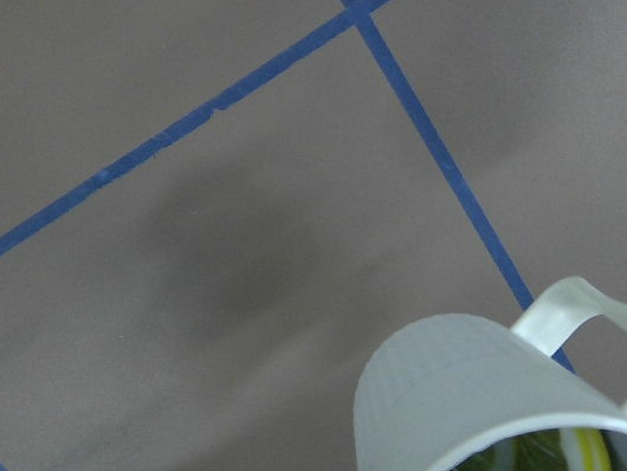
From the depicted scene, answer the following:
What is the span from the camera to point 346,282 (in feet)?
1.217

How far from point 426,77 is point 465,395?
0.236 metres

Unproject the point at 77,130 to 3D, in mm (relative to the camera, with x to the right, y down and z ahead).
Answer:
(-144, -64, 340)

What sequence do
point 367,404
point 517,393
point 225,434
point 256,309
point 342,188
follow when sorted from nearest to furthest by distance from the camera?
point 517,393 → point 367,404 → point 342,188 → point 256,309 → point 225,434

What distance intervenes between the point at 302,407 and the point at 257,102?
0.219m

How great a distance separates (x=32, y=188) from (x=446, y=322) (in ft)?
0.927

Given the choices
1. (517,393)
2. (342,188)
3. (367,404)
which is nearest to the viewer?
(517,393)

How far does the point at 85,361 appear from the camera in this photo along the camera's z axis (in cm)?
39.2

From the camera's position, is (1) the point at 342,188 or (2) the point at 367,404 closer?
(2) the point at 367,404

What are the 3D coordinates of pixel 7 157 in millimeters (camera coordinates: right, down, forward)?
(-189, -48, 346)

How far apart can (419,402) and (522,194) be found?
240mm

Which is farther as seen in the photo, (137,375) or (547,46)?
(137,375)

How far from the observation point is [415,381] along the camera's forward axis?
15.7 cm

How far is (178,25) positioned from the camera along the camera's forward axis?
1.048ft

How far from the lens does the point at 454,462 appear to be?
0.123 m

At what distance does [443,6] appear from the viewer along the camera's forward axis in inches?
12.36

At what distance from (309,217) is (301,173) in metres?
0.029

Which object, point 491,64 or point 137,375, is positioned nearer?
point 491,64

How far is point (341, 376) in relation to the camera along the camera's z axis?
395mm

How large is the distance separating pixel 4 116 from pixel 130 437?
23.9cm

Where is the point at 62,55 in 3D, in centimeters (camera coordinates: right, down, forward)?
(-14.8, -10.6, 32.6)

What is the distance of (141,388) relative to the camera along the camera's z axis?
0.399m

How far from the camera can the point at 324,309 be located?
378 millimetres
